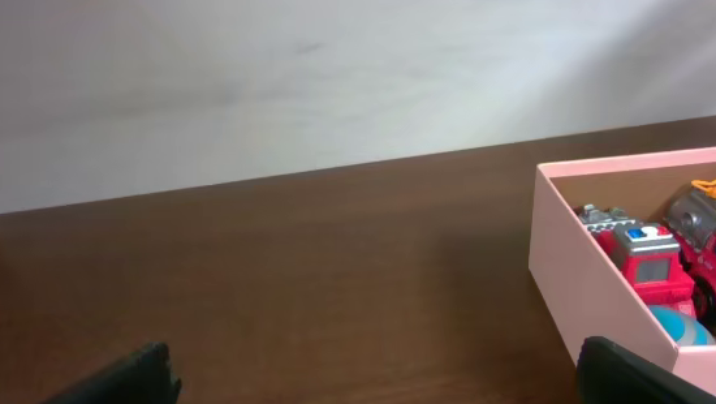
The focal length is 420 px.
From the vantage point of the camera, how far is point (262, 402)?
29.1 centimetres

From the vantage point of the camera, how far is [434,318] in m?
0.336

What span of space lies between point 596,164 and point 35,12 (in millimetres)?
638

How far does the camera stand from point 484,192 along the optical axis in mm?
502

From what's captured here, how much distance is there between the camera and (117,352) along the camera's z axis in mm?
357

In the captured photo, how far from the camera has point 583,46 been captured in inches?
21.89

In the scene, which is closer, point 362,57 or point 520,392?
point 520,392

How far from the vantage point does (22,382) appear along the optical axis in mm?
342

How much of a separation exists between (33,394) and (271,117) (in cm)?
39.1

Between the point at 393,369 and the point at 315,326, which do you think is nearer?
the point at 393,369

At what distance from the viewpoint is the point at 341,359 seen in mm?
314

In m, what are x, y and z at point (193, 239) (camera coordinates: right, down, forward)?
(-0.192, 0.044, 0.503)

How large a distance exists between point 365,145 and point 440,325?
33.8cm

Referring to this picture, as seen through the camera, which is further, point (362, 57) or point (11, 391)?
point (362, 57)

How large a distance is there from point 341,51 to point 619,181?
0.370 meters

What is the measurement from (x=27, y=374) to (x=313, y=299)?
0.770ft

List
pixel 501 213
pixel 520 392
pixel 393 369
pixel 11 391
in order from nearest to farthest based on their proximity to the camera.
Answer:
pixel 520 392 < pixel 393 369 < pixel 11 391 < pixel 501 213

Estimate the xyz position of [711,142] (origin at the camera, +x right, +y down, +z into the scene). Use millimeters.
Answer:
(466, -78, 529)

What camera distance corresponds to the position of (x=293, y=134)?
1.973 feet

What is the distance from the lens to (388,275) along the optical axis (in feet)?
1.290

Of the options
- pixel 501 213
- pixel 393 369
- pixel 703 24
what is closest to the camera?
pixel 393 369

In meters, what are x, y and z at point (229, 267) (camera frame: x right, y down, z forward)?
(-0.132, 0.068, 0.442)

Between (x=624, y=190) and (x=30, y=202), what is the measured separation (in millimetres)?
756
